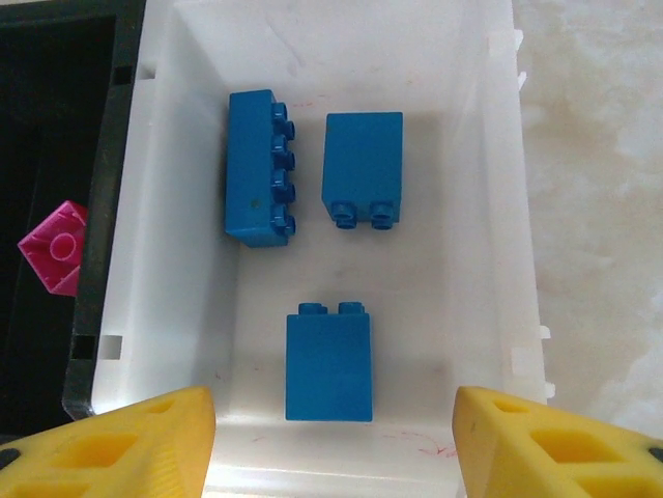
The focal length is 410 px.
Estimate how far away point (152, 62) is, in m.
0.136
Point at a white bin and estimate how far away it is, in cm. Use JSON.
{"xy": [199, 303], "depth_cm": 16.7}
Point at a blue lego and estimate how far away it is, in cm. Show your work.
Location: (327, 347)
Edge pixels: (328, 314), (328, 420)
Size in the image = 420 - 314 = 106 px
True size ≈ 3.8 cm
Distance = focal length × true size / size in the image = 410 × 3.8 / 106 = 14.7 cm
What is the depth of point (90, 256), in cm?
12.4
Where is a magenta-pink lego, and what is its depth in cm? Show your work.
Location: (52, 248)
Edge pixels: (45, 285), (55, 211)
Size in the image = √((55 - 45)² + (285 - 211)²) = 75 px
True size ≈ 3.5 cm
Distance = focal length × true size / size in the image = 410 × 3.5 / 75 = 19.1 cm
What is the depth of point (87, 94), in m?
0.189
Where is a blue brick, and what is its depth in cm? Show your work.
Location: (363, 176)
Edge pixels: (361, 222), (364, 113)
Size in the image = √((364 - 361)² + (222 - 113)²) = 109 px
True size ≈ 4.6 cm
Distance = focal length × true size / size in the image = 410 × 4.6 / 109 = 17.3 cm
